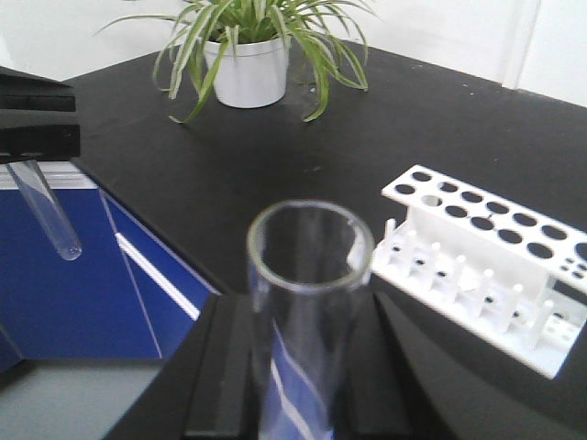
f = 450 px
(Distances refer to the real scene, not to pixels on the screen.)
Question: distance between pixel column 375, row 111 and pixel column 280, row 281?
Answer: Straight line: 32.4 inches.

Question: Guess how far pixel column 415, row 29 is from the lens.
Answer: Pixel column 415, row 29 sits about 40.7 inches away.

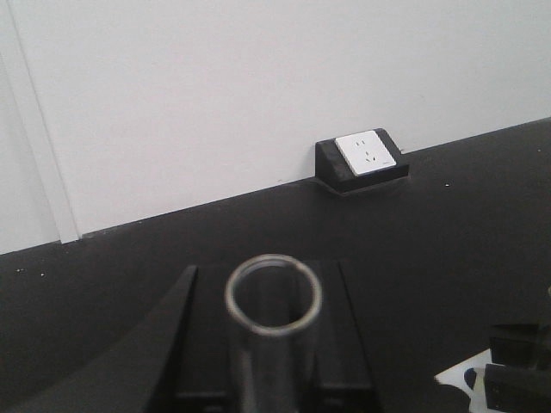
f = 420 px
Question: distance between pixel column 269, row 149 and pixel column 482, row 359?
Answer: Straight line: 20.0 inches.

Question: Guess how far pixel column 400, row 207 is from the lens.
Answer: Pixel column 400, row 207 sits about 26.8 inches away.

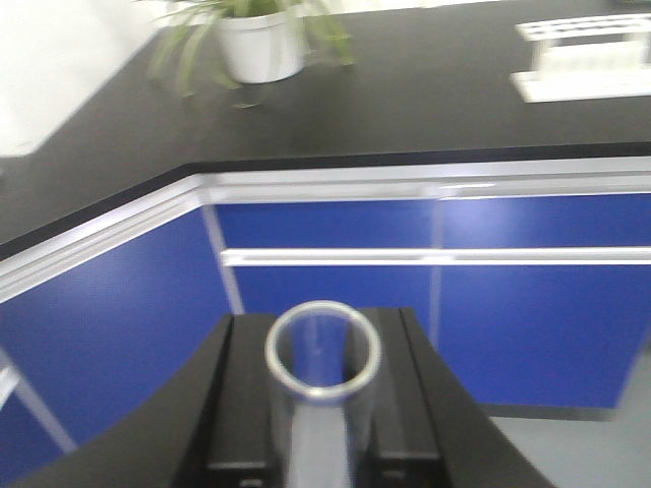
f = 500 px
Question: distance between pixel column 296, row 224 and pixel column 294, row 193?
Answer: Straight line: 2.8 inches.

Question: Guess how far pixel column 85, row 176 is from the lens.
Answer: Pixel column 85, row 176 sits about 30.1 inches away.

